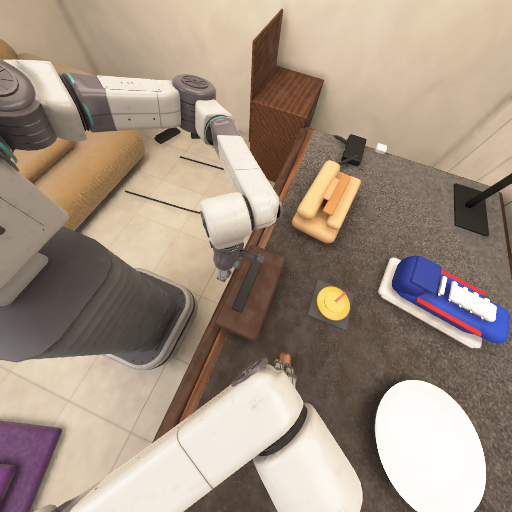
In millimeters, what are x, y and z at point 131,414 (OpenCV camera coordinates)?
(-693, 882, 1134)

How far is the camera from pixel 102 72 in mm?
2166

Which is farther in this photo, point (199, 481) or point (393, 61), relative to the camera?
point (393, 61)

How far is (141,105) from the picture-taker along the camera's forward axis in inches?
16.85

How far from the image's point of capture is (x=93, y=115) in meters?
0.39

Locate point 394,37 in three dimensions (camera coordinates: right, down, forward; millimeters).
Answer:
(833, -1314, 1225)

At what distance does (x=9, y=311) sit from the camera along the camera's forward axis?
1.573 ft

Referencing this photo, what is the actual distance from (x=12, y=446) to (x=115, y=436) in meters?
0.47

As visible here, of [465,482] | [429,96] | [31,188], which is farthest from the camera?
[429,96]

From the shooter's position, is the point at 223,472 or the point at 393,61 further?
the point at 393,61

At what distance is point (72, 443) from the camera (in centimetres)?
106.9

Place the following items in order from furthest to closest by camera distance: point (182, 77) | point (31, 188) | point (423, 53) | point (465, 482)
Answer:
point (423, 53) → point (465, 482) → point (182, 77) → point (31, 188)

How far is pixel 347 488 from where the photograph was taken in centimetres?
16.6

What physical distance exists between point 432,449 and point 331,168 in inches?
37.23

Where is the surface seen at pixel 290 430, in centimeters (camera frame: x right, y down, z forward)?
(3.1, 15.5, 18.1)

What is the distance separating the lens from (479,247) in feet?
2.78

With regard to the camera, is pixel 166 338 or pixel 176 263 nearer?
pixel 166 338

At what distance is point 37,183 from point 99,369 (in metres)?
1.27

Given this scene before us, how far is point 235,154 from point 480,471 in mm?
955

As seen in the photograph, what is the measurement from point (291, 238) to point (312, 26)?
4.971 feet

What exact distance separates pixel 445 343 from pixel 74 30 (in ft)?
11.64

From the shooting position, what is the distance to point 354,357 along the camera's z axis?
2.113 ft

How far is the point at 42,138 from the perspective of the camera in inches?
14.86
